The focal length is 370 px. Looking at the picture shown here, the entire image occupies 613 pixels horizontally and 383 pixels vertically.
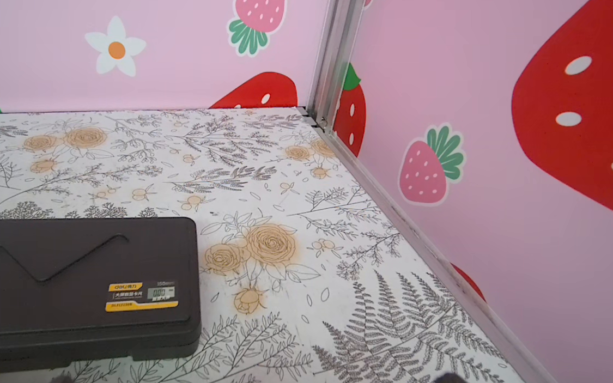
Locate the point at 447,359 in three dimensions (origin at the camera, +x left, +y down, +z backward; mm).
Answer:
(-87, 100, -249)

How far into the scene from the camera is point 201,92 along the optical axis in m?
0.471

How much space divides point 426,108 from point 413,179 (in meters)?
0.072

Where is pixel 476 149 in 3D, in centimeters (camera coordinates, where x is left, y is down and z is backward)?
(-14.4, -3.4, -34.3)

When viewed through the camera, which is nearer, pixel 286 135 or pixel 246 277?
pixel 246 277

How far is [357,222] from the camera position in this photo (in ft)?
1.104

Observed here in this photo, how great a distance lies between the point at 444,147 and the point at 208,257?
0.247 meters

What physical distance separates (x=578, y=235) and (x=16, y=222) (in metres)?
0.377

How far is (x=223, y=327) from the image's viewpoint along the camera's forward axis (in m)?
0.224

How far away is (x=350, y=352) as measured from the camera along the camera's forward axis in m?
0.234

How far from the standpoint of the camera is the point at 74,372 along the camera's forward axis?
18.1cm

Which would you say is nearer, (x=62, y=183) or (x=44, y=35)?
(x=62, y=183)

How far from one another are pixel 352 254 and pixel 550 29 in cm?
20.4

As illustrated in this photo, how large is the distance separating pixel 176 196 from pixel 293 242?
0.109m

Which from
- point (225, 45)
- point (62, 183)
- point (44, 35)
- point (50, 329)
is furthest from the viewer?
point (225, 45)

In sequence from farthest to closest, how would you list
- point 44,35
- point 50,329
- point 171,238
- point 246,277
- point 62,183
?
point 44,35
point 62,183
point 246,277
point 171,238
point 50,329

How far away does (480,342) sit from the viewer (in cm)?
26.6

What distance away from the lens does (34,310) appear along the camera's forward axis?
17.5 centimetres

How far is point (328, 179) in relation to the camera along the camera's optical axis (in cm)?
38.0

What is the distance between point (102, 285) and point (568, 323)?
315 mm

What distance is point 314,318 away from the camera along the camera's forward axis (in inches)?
9.69

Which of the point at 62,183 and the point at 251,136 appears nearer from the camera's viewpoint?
the point at 62,183

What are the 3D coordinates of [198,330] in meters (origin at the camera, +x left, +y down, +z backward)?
(0.061, 0.072, -0.196)
